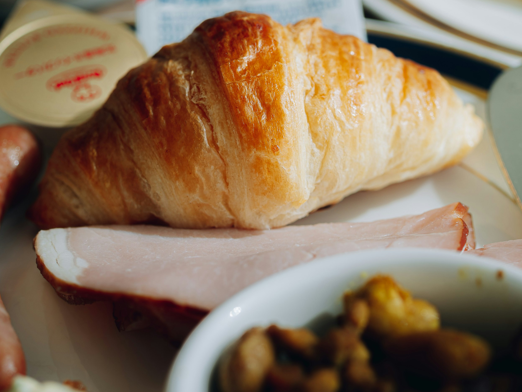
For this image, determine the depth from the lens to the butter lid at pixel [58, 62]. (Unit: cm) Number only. 21.6
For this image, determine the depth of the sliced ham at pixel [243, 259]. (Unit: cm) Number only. 16.2
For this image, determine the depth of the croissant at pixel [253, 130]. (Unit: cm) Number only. 17.0
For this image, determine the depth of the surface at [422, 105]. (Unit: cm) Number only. 19.0
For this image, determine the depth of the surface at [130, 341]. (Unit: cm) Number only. 16.3
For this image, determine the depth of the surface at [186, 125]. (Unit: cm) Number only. 17.3
